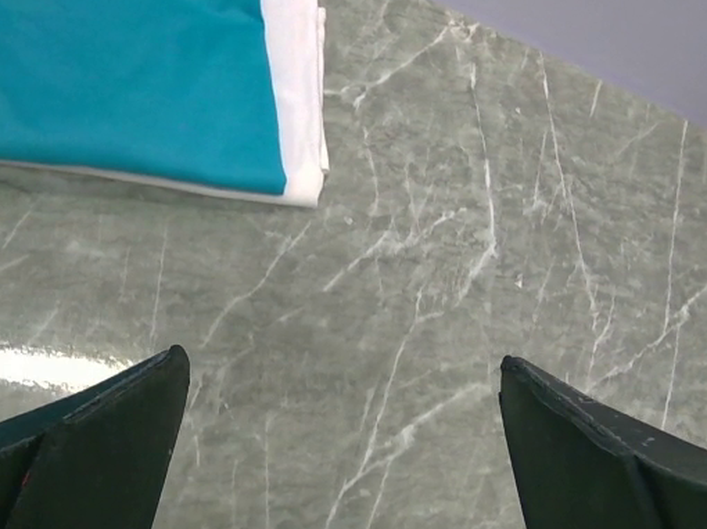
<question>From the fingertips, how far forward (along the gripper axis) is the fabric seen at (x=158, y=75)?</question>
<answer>27.4 cm</answer>
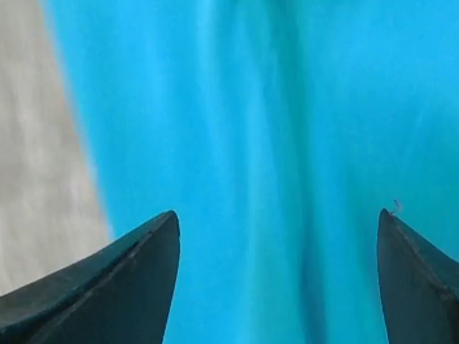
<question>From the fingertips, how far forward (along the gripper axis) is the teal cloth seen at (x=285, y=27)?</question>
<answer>11.7 cm</answer>
